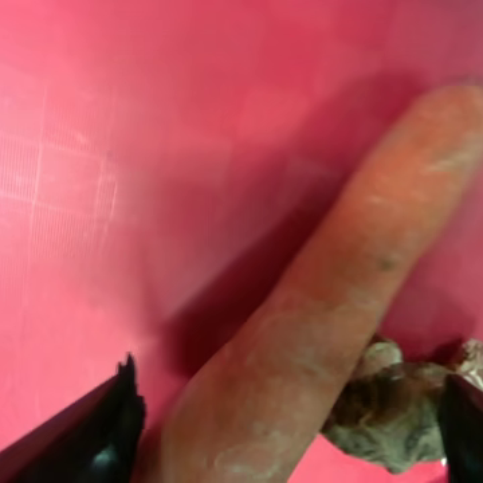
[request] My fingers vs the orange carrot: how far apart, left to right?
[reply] Roughly 0.005 m left for the orange carrot.
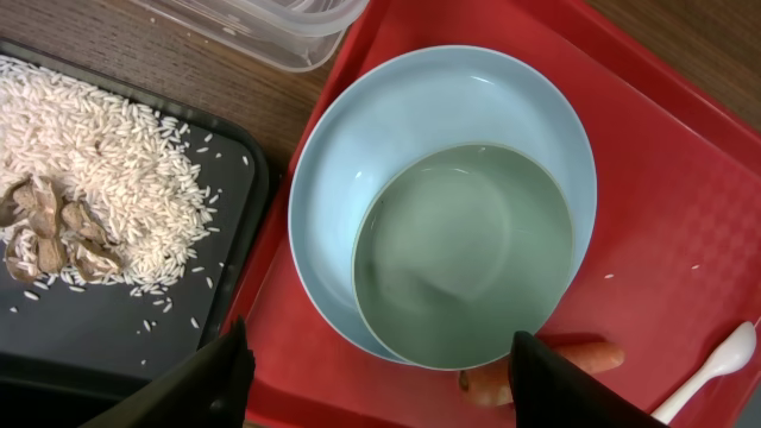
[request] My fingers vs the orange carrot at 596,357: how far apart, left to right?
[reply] Roughly 0.149 m right for the orange carrot at 596,357.
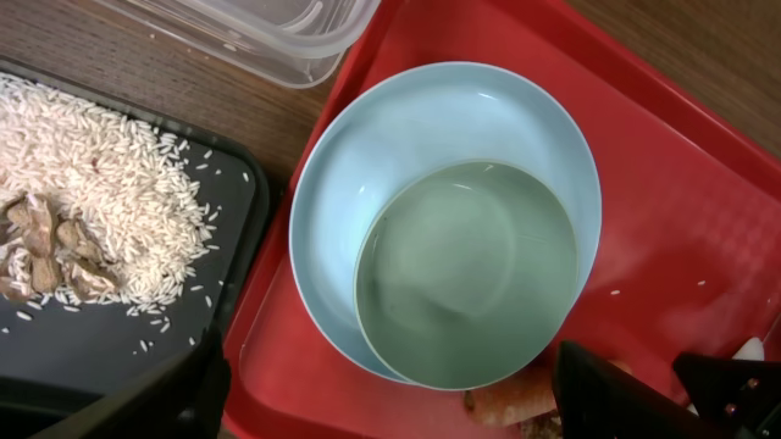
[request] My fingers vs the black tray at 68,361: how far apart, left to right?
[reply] Roughly 0.171 m left for the black tray.
